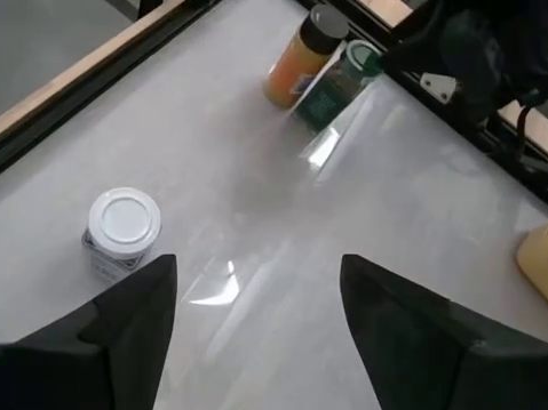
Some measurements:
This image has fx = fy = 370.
Query: Tell me the end-effector-frame translation to the green-lidded spice jar.
a. left 11.6 centimetres; up 6.0 centimetres; forward 30.1 centimetres
b. right 11.6 centimetres; up 6.0 centimetres; forward 30.1 centimetres
c. left 11.6 centimetres; down 6.0 centimetres; forward 30.1 centimetres
d. right 11.6 centimetres; down 6.0 centimetres; forward 30.1 centimetres
Result: b
Query: to reach the lid located at [124, 211] do the jaws go right?
a. Yes
b. No
Result: b
Query: How far is it, along the gripper's heading, from the fingertips to the lid located at [124, 211]?
a. 12.4 centimetres
b. 6.8 centimetres
c. 3.8 centimetres
Result: a
